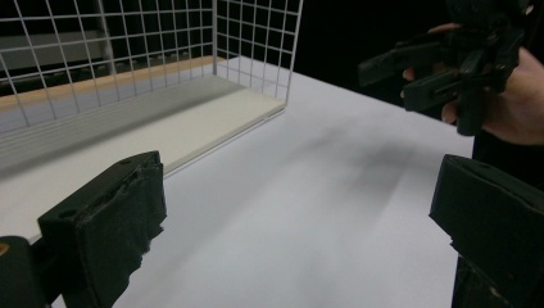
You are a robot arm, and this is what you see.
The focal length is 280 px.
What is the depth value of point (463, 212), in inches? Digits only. 3.2
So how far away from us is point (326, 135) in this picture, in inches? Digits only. 15.3
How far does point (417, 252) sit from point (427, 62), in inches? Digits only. 7.4
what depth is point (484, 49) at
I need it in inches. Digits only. 9.3
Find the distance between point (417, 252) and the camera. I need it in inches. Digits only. 9.3
